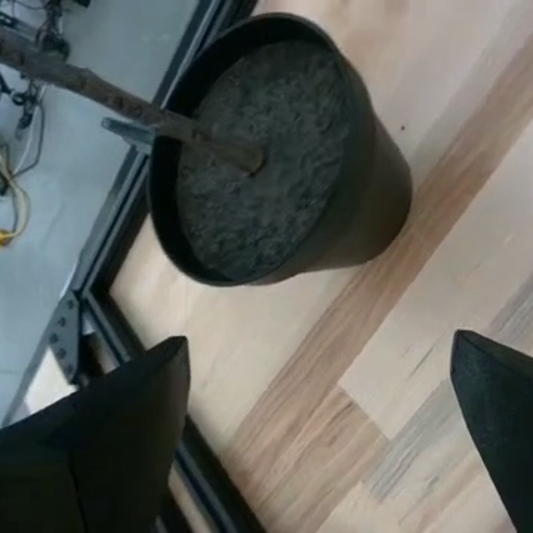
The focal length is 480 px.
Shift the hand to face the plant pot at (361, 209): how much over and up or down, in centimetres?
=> Jog 2.7 cm right and 1.1 cm up.
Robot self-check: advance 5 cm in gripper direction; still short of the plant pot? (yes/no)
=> yes
